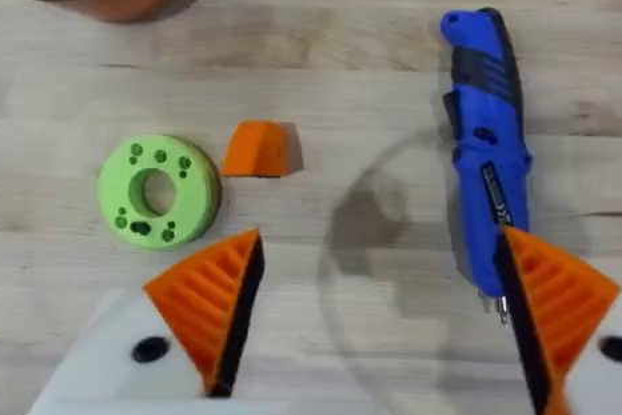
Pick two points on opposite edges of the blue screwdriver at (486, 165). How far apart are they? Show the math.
Real size ≈ 5.2 cm
Edge pixels: (457, 170), (531, 160)
Size in pixels = √((531 - 457)² + (170 - 160)²) = 75 px
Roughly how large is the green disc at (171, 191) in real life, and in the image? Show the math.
Real size ≈ 9.1 cm
Edge pixels: (99, 191), (218, 191)
Size in pixels = 218 - 99 = 119 px
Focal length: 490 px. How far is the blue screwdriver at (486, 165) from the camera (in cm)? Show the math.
Depth = focal length · real size / size in pixels = 490 · 5.2 / 75 = 34.0 cm
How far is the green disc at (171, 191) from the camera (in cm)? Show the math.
Depth = focal length · real size / size in pixels = 490 · 9.1 / 119 = 37.5 cm
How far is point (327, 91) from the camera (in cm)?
37.8
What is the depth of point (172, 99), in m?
0.39
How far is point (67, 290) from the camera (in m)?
0.41
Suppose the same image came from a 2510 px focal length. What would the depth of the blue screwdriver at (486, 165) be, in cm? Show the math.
Depth = focal length · real size / size in pixels = 2510 · 5.2 / 75 = 174.0 cm
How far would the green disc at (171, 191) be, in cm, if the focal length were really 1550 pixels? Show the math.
Depth = focal length · real size / size in pixels = 1550 · 9.1 / 119 = 118.5 cm
